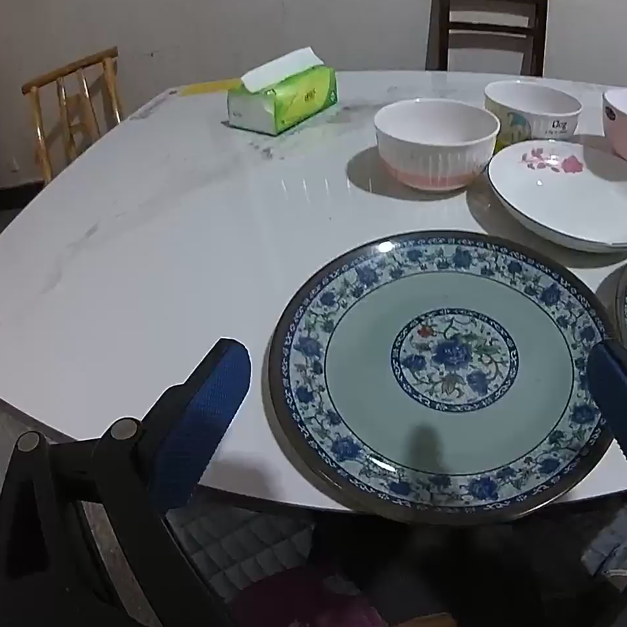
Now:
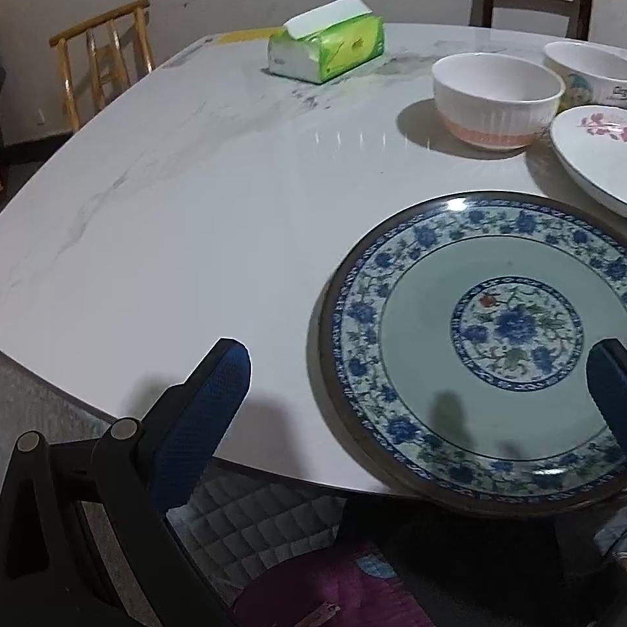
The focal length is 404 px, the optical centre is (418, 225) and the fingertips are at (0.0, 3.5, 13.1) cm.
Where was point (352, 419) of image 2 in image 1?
[299, 440]
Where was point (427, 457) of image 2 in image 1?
[368, 473]
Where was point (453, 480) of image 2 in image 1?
[392, 493]
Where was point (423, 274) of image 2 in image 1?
[365, 310]
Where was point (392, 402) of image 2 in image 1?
[337, 425]
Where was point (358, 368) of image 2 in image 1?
[305, 395]
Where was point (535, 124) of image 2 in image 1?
[471, 164]
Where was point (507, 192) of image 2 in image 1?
[444, 230]
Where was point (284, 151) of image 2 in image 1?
[241, 200]
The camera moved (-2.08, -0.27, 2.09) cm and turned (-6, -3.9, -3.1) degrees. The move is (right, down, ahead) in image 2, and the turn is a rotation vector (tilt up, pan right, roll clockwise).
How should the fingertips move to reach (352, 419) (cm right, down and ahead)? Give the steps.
Match in image 1: (299, 440)
Lens distortion: too large to triangulate
Depth by eye ≈ 15.7 cm
Right of the camera ≈ -2.8 cm
Down from the camera ≈ 8.3 cm
Offset = (right, down, depth) - fingertips = (-2.8, 8.3, 15.7) - (0.0, 3.5, 13.1) = (-2.8, 4.8, 2.6) cm
Between the fingers? no
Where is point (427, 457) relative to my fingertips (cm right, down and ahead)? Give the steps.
Match in image 1: (368, 473)
Lens distortion: too large to triangulate
Depth by eye ≈ 15.2 cm
Right of the camera ≈ 0.4 cm
Down from the camera ≈ 9.9 cm
Offset = (right, down, depth) - fingertips = (0.4, 9.9, 15.2) - (0.0, 3.5, 13.1) = (0.4, 6.4, 2.1) cm
Between the fingers? no
